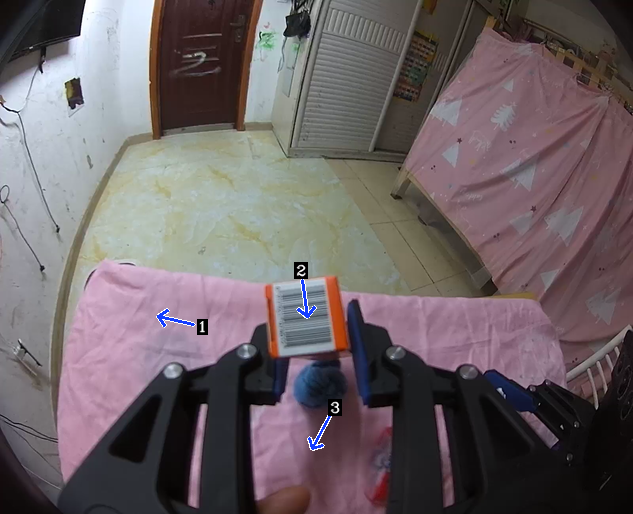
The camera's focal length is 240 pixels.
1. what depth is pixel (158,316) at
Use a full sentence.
The z-distance from the camera to pixel (158,316) is 15.2 centimetres.
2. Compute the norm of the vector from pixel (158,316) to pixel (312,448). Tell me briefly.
Straight-line distance, pixel (158,316) to pixel (312,448): 14.6 centimetres.
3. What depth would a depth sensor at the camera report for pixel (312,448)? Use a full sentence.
Pixel (312,448) lies at roughly 12.1 centimetres from the camera.
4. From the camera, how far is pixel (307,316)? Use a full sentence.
Pixel (307,316) sits 8.1 centimetres from the camera.
